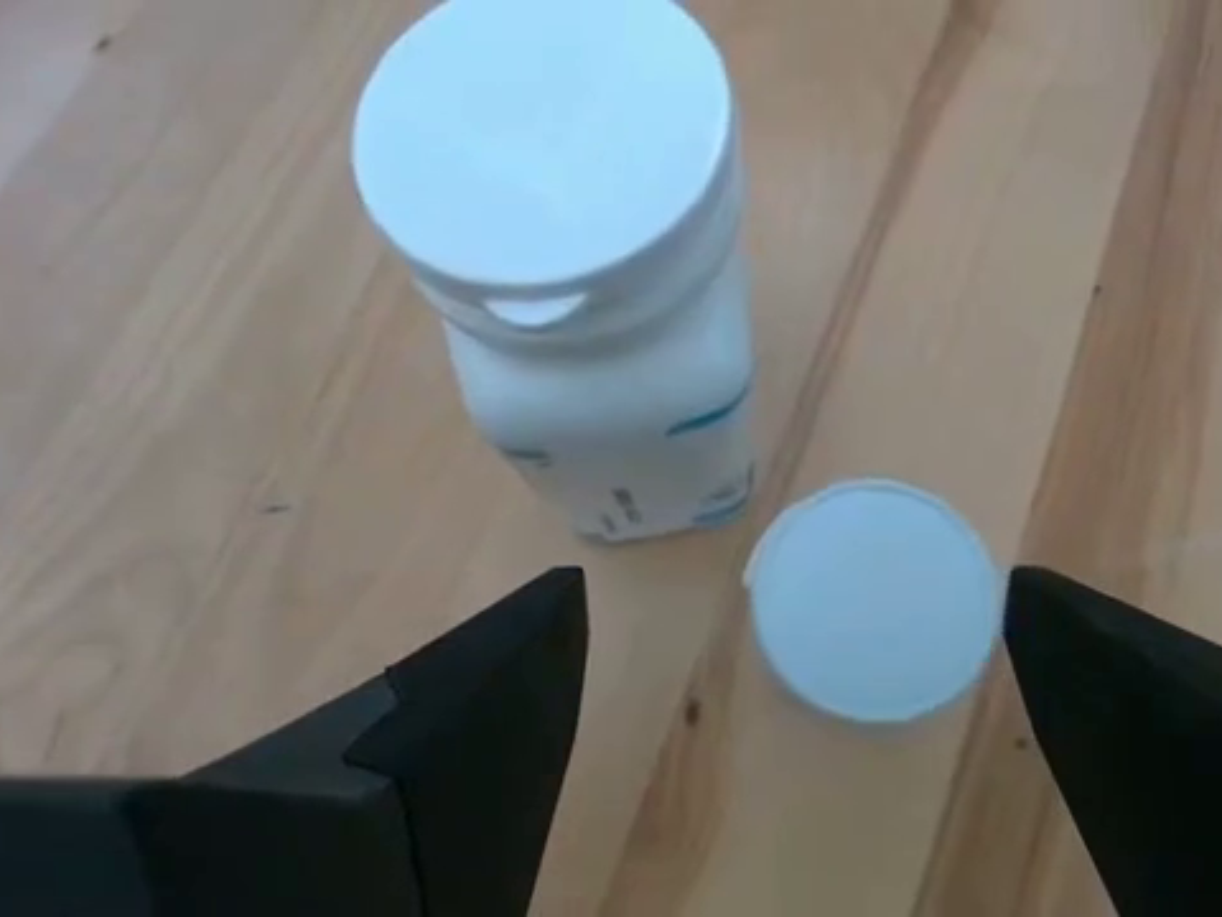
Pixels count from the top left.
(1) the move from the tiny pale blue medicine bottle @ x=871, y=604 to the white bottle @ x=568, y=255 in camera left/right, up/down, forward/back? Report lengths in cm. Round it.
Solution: 3cm left; 3cm up; 1cm back
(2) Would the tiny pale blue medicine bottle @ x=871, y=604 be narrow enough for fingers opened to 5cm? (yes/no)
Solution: yes
